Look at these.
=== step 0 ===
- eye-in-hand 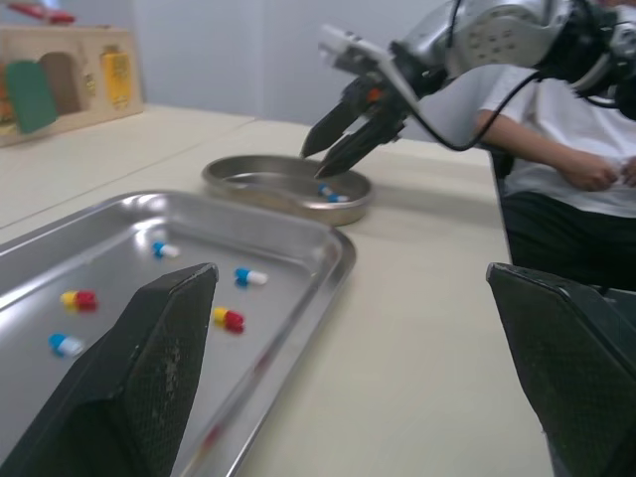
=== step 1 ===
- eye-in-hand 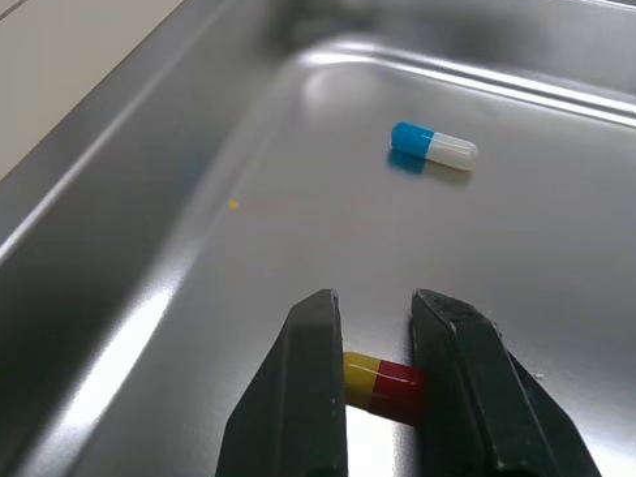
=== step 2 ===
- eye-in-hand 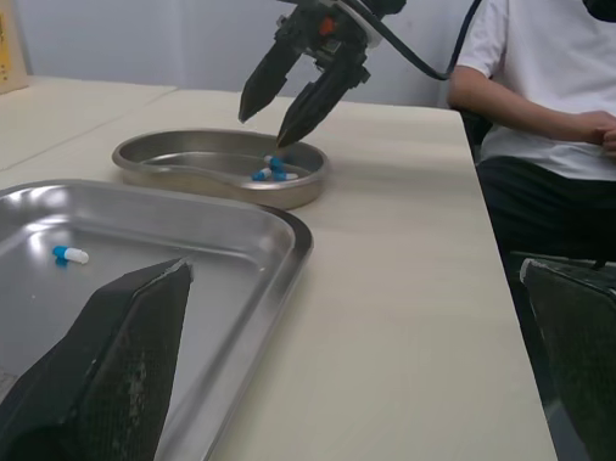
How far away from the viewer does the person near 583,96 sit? 112 centimetres
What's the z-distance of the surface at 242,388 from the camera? 17 centimetres
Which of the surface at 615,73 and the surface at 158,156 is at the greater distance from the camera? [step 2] the surface at 615,73
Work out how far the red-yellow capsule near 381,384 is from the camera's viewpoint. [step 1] 9 centimetres
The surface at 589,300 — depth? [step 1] 10 centimetres
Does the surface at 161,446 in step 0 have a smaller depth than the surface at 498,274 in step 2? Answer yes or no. yes
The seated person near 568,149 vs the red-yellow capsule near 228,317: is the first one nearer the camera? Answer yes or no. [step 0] no
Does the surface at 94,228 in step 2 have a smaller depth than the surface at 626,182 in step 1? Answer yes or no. no
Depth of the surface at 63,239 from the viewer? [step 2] 30 centimetres
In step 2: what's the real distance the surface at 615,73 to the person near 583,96 8 centimetres
